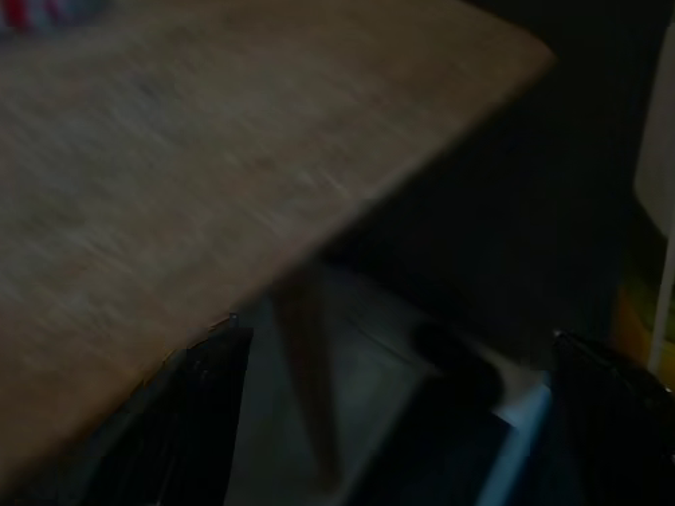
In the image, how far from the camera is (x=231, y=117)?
0.274 metres

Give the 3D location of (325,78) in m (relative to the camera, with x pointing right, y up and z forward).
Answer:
(-0.007, 0.102, 0.322)

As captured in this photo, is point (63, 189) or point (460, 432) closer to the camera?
point (63, 189)

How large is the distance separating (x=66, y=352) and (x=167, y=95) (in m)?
0.158

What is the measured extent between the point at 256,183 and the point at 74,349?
10.3 centimetres

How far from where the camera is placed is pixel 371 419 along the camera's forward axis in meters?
0.858

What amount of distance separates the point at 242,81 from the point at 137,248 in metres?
0.140

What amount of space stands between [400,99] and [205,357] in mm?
254

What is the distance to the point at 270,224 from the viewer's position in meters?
0.219

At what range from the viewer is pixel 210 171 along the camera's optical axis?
9.41 inches

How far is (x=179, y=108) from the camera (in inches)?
10.71

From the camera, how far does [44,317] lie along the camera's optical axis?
171 millimetres

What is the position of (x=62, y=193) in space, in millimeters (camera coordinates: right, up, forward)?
(-105, 22, 214)

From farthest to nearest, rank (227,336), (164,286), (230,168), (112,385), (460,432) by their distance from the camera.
(460,432), (230,168), (164,286), (112,385), (227,336)

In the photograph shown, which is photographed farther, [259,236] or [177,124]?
[177,124]

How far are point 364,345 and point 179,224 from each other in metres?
0.753

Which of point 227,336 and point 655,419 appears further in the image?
point 227,336

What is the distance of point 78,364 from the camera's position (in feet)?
0.528

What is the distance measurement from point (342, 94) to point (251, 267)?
0.149 metres

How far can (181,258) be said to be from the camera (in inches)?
7.81

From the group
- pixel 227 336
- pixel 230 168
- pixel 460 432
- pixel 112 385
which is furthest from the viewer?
pixel 460 432

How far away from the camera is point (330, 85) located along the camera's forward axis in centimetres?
31.6

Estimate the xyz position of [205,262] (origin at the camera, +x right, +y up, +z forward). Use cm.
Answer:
(-4.7, -0.3, 19.9)
